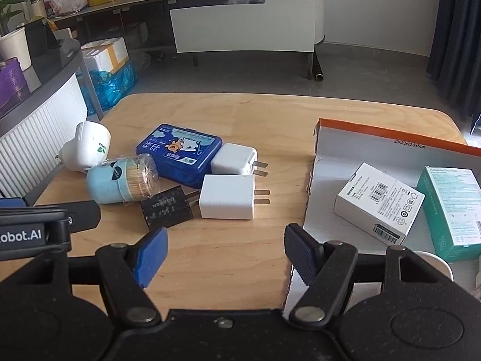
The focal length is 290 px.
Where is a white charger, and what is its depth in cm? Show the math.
Pixel: (226, 196)
Endpoints: (234, 175), (234, 219)
Apparent span = 219 - 175 = 44 px
True span: about 4.1 cm
Depth = focal length * true span / apparent span = 290 * 4.1 / 44 = 27.0 cm
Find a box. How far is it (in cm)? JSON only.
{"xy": [375, 201], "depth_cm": 22.6}
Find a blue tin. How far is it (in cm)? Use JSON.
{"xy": [181, 152], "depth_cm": 29.6}
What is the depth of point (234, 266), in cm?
22.7
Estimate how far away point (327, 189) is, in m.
0.276
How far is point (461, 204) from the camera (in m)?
0.199
